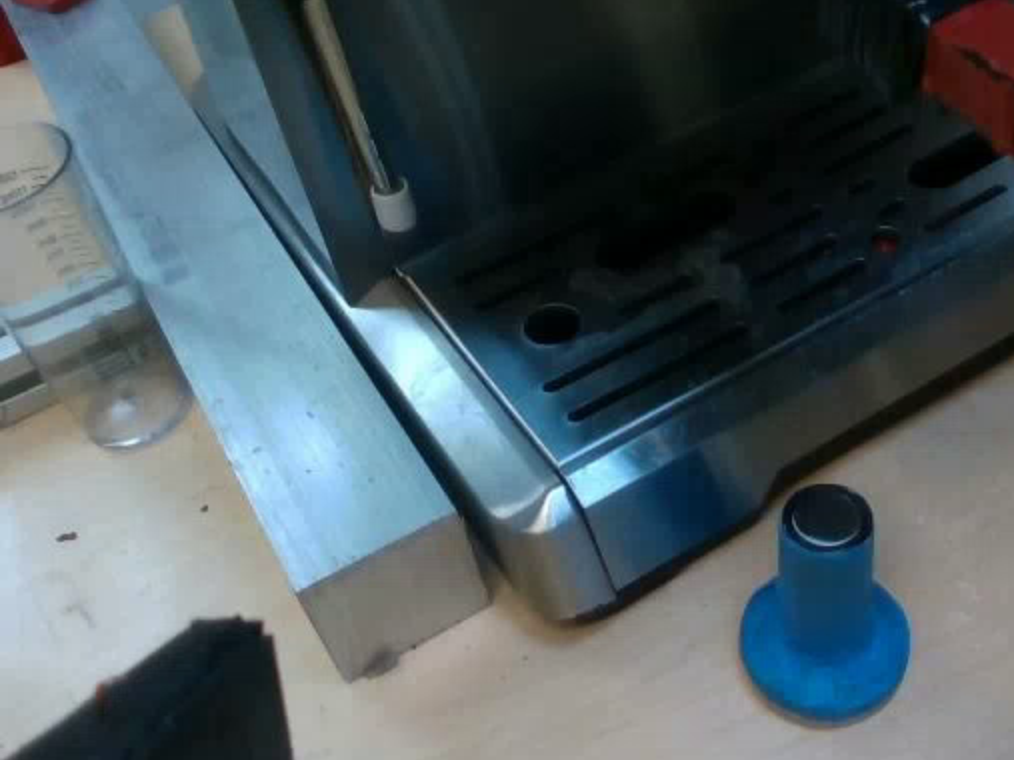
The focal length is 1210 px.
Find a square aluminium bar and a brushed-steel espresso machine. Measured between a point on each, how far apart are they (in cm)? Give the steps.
Square aluminium bar: pixel (261, 397), depth ≈ 39.7 cm
Brushed-steel espresso machine: pixel (501, 37), depth ≈ 39.0 cm
Gap in the image plane ≈ 14.0 cm
Depth gap = 39.7 - 39.0 = 0.7 cm
Straight-line distance = sqrt(gap in the image plane^2 + depth gap^2) = sqrt(14.0^2 + 0.7^2) = 14.0 cm
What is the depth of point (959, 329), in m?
0.402
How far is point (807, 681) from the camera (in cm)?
35.0
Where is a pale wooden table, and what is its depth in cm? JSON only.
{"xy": [1001, 497], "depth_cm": 40.4}
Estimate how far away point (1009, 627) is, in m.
0.372
